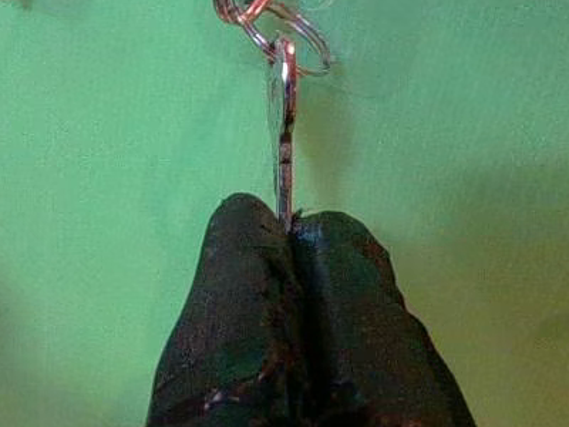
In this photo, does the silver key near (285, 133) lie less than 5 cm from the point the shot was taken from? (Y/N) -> N.
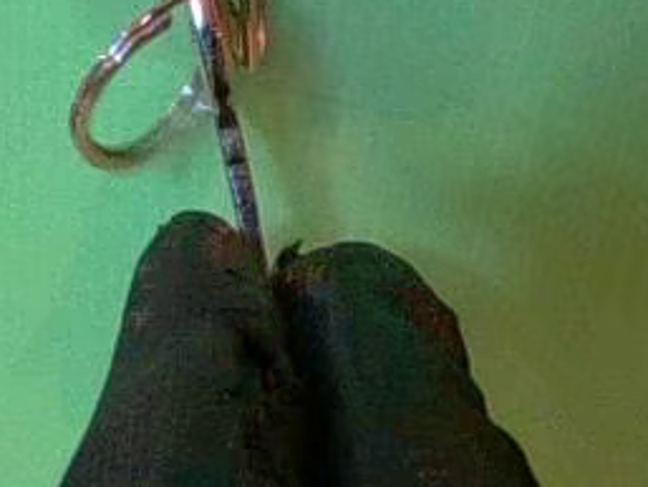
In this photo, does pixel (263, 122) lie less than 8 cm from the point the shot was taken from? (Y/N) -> N.
